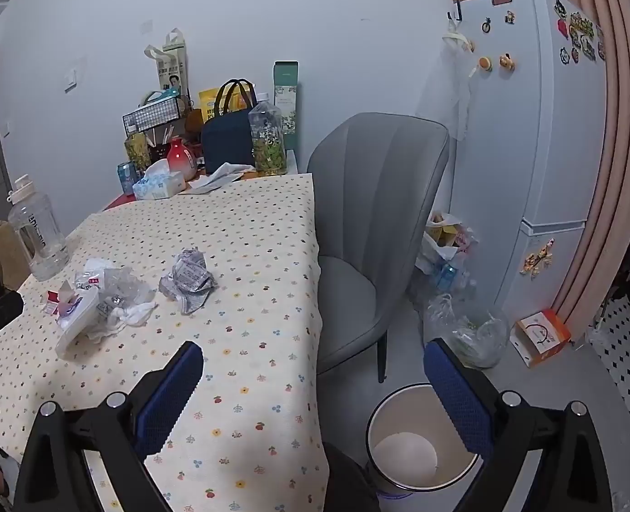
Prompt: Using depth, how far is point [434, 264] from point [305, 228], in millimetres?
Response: roughly 801 millimeters

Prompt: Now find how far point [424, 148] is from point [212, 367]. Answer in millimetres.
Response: roughly 577 millimeters

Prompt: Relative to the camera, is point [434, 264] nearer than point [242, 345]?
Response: no

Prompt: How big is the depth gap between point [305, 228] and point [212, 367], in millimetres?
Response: roughly 233 millimeters

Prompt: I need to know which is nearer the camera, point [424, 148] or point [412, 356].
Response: point [424, 148]

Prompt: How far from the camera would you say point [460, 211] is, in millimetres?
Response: roughly 1175 millimeters

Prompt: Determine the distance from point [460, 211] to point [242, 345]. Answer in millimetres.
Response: roughly 1218 millimeters

